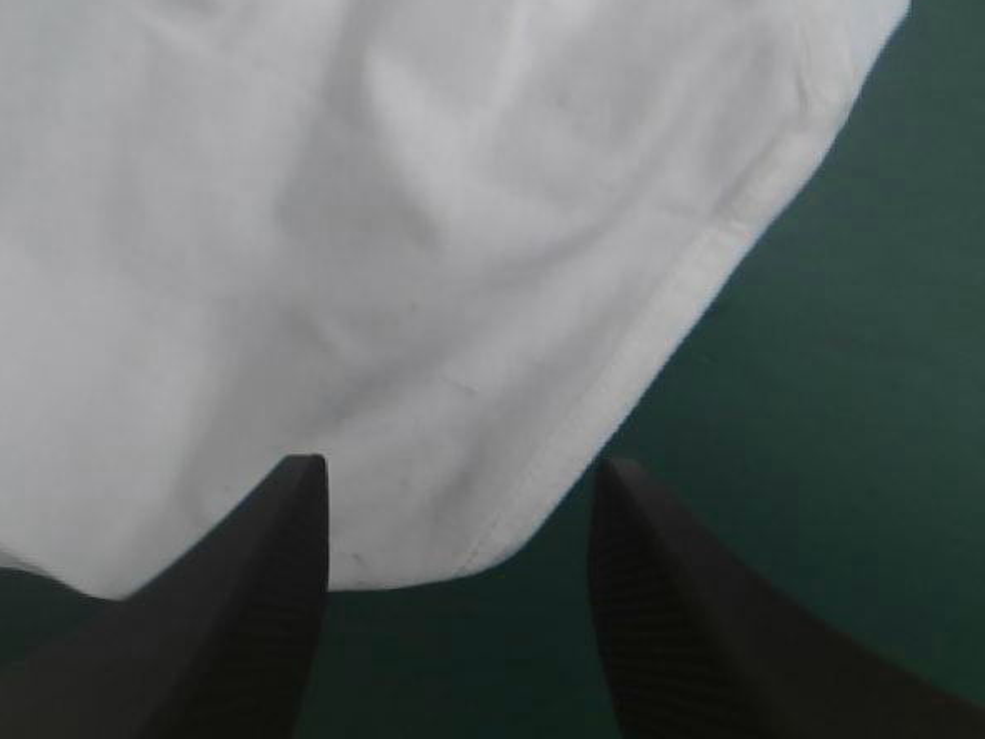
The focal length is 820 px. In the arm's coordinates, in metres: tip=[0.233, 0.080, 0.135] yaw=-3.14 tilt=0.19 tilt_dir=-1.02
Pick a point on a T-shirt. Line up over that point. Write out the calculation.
T-shirt: at (334, 239)
Spot straight below the gripper: (482, 397)
Offset right in the image ≈ -0.033 m
Offset up in the image ≈ 0.033 m
Image right, in the arm's axes = (cos(yaw), sin(yaw)) = (cos(-3.14), sin(-3.14)) = (-1.000, -0.002)
Image up, in the arm's axes = (-sin(yaw), cos(yaw)) = (0.002, -1.000)
Move = offset right × image right + offset up × image up = -0.033 × (-1.000, -0.002) + 0.033 × (0.002, -1.000) = (0.033, -0.033) m
Target = tip + move = (0.233, 0.080) + (0.033, -0.033) = (0.266, 0.047) m
Length of the move = √(0.033² + (-0.033)²) = 0.047 m
Already lined up (within 0.02 m)? 0.047 ≥ 0.02, so no
